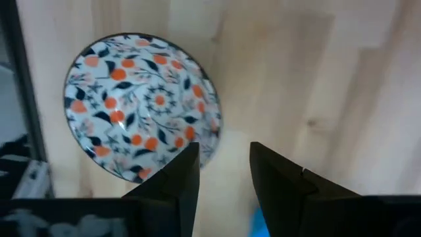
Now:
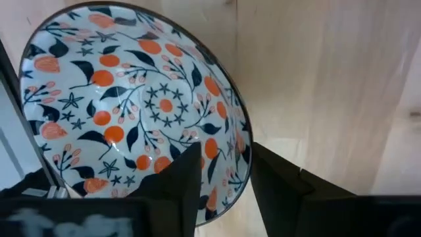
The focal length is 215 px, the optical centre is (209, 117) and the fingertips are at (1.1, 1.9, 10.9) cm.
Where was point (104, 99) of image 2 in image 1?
[115, 89]
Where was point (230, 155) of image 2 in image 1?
[204, 135]
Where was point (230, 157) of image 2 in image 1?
[203, 136]
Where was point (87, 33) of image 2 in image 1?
[126, 47]
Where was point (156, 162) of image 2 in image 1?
[146, 141]
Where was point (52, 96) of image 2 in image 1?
[85, 82]
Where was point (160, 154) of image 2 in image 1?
[149, 135]
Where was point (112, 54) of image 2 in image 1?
[131, 60]
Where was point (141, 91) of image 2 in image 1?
[143, 87]
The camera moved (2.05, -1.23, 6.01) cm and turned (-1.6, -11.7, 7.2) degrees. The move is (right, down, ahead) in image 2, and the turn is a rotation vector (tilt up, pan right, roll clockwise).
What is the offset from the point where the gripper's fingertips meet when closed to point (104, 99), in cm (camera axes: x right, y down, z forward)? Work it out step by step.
In image 1: (115, 89)
Lens distortion: small
With the camera's turn undone = (115, 89) rotated by (1.6, 11.7, -7.2) degrees = (160, 94)
Disparity in x = 160 - 104 = 56 px
Pixels from centre = 160 - 209 = -49 px
Depth = (focal length · move right - pixels from centre · move ahead) / disparity = (215 · 2.05 - (-49) · 6.01) / 56 = (440.75 - (-294.49)) / 56 = 735.24 / 56 = 13.1 cm
Right of the camera = (x - centre x) · depth / focal length = (104 - 209) · 13.1 / 215 = -6.4 cm
Down from the camera = (y - centre y) · depth / focal length = (99 - 117) · 13.1 / 215 = -1.1 cm
Offset = (right, down, depth) - fingertips = (-6.4, -1.1, 13.1) - (1.1, 1.9, 10.9) = (-7.5, -3.0, 2.2) cm
Would the fingertips close on that exact spot? no
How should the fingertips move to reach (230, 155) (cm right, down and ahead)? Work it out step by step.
In image 1: (204, 135)
Lens distortion: small
With the camera's turn undone = (204, 135) rotated by (1.6, 11.7, -7.2) degrees = (250, 127)
Disparity in y = 127 - 155 = -28 px
Pixels from centre = 127 - 117 = 10 px
Depth = (focal length · move down - pixels from centre · move ahead) / disparity = (215 · (-1.23) - 10 · 6.01) / (-28) = (-264.45 - 60.1) / (-28) = -324.55 / (-28) = 11.6 cm
Right of the camera = (x - centre x) · depth / focal length = (230 - 209) · 11.6 / 215 = 1.1 cm
Down from the camera = (y - centre y) · depth / focal length = (155 - 117) · 11.6 / 215 = 2.1 cm
Offset = (right, down, depth) - fingertips = (1.1, 2.1, 11.6) - (1.1, 1.9, 10.9) = (0.0, 0.2, 0.7) cm
Would the fingertips close on that exact spot? maybe
